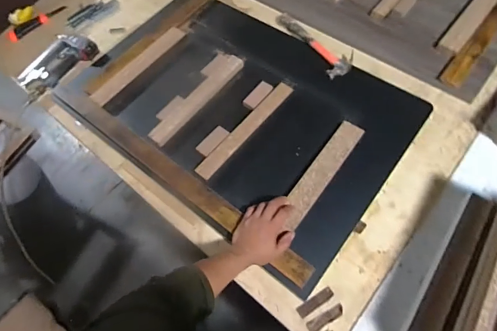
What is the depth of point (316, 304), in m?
0.611
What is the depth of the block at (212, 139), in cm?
76.4
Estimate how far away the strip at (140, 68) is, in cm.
89.4
